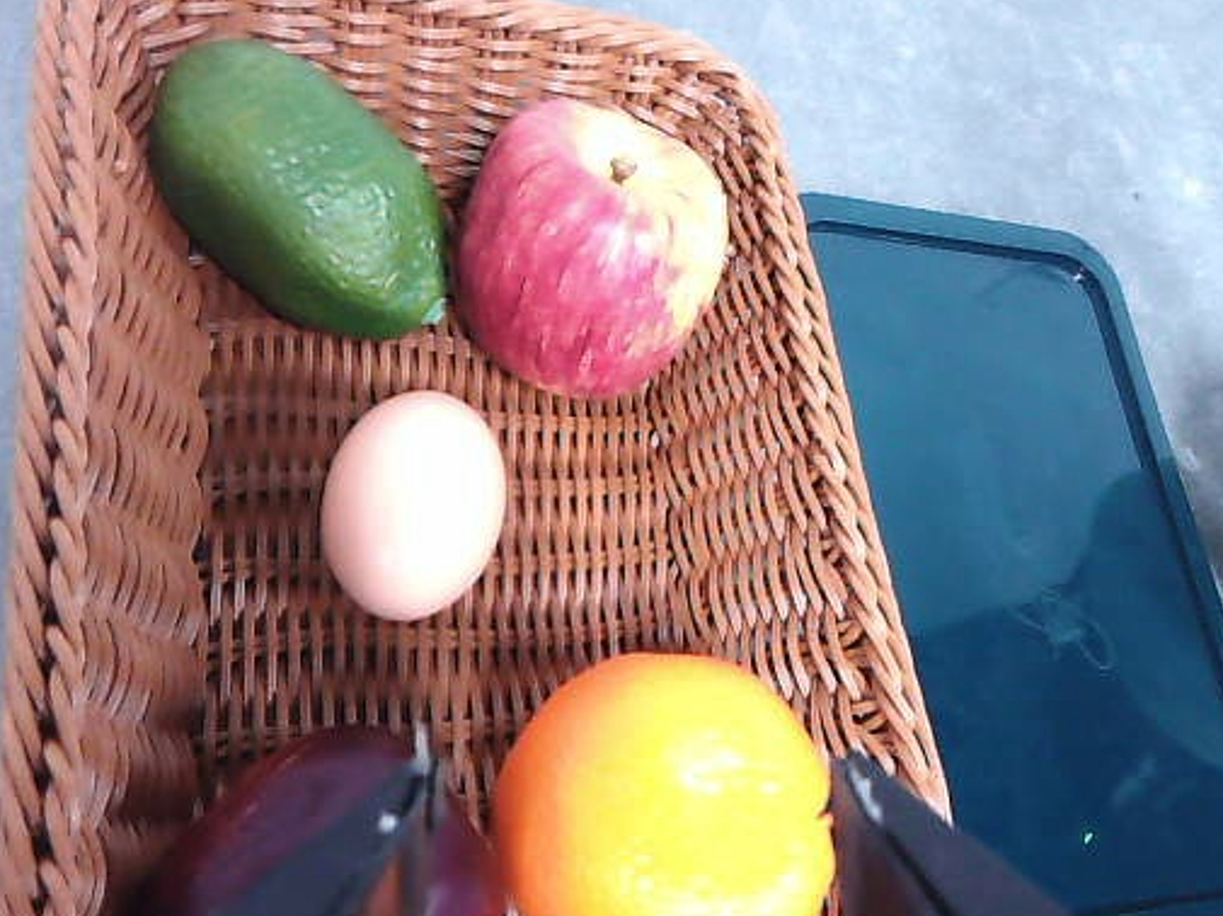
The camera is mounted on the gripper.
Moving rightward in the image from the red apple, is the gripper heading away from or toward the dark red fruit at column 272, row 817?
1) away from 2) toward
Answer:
1) away from
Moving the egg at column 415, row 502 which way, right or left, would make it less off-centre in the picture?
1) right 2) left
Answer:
1) right
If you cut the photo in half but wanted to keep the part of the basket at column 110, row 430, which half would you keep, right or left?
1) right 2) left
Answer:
2) left
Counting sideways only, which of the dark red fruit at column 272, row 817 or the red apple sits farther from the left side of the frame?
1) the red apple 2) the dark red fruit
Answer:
1) the red apple
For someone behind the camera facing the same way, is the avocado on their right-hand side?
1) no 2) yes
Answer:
1) no
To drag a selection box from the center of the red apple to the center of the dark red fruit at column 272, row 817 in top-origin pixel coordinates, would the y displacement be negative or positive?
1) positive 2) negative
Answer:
1) positive
